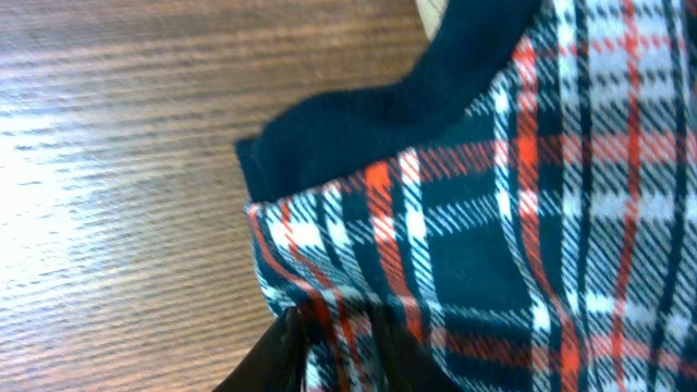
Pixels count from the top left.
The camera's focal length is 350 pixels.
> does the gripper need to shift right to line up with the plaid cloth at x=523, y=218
yes
